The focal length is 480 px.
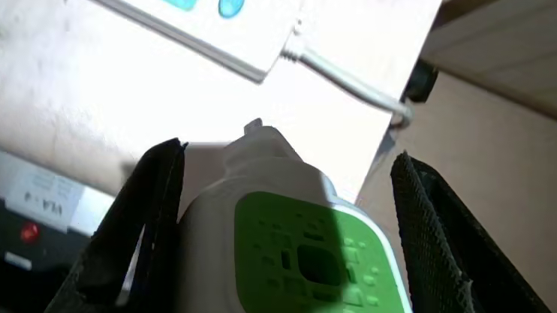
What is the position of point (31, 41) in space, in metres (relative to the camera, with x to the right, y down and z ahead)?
(-0.140, -0.065, 0.268)

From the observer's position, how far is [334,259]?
94 millimetres

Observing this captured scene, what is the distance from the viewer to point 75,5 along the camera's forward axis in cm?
27.2

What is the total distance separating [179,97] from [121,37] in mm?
47

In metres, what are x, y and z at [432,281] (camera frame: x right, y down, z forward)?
(0.031, 0.025, 0.099)

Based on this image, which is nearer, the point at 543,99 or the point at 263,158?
the point at 263,158

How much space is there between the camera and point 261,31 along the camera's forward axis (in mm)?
267

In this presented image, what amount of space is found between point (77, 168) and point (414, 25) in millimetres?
226

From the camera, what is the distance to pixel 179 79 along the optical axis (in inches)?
11.25

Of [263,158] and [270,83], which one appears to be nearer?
[263,158]

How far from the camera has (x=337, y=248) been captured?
0.10 meters

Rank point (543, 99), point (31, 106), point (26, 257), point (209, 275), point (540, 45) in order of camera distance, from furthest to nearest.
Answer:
1. point (543, 99)
2. point (540, 45)
3. point (26, 257)
4. point (31, 106)
5. point (209, 275)

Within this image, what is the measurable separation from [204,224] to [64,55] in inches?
8.64

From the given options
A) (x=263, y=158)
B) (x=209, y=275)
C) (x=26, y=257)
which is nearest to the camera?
(x=209, y=275)

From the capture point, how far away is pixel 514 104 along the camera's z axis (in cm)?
125.7

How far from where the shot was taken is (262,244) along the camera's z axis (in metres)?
0.09

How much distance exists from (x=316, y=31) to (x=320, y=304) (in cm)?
24.1

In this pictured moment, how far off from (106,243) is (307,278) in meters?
0.04

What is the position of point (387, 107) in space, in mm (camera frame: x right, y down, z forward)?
(66, -30, 307)

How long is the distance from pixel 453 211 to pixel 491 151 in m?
1.25

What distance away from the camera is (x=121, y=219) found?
0.09m

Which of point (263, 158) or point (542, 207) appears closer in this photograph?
point (263, 158)

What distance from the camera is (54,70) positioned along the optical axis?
0.27 metres
